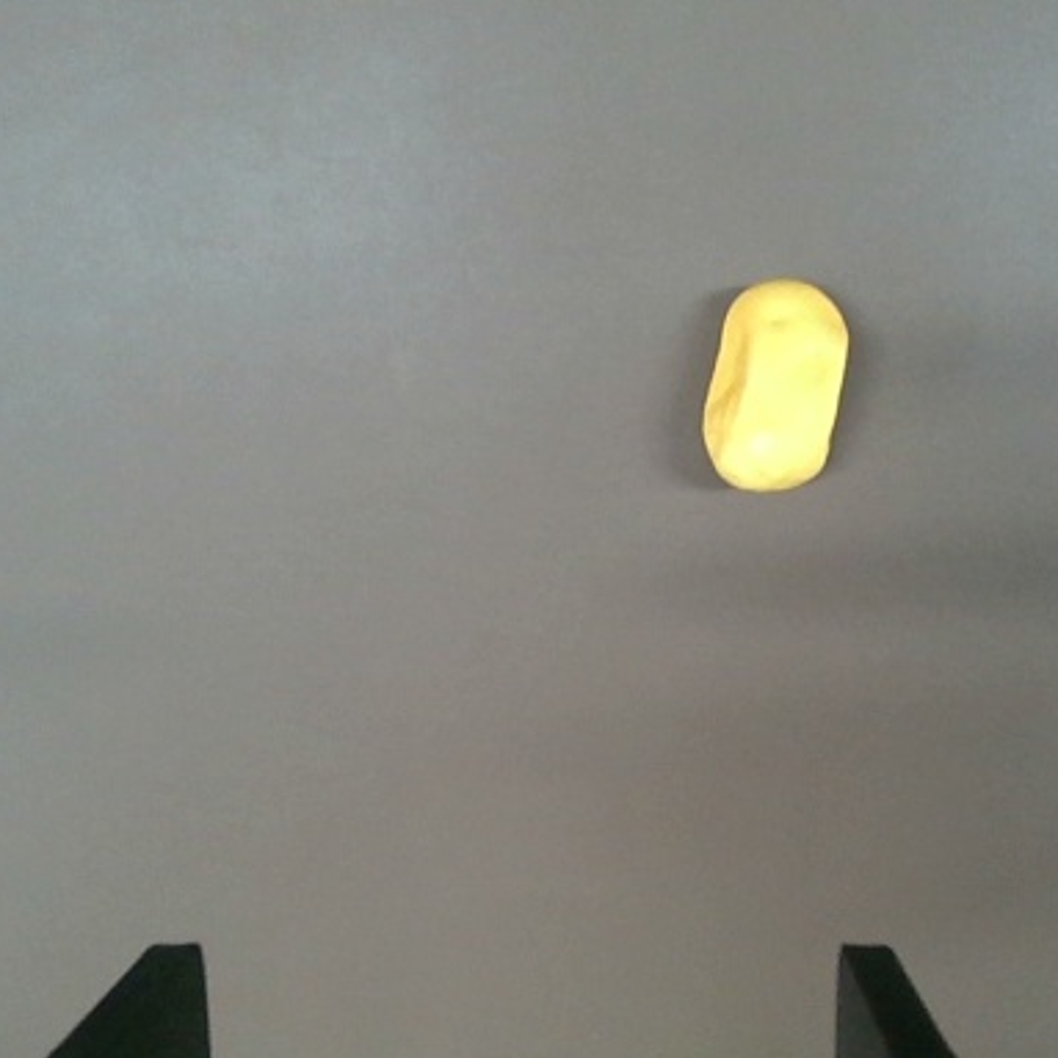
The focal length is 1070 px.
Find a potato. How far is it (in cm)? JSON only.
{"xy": [774, 385], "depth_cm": 45.6}
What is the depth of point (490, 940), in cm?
59.4
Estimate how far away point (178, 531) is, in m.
0.53
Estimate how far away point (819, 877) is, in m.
0.58
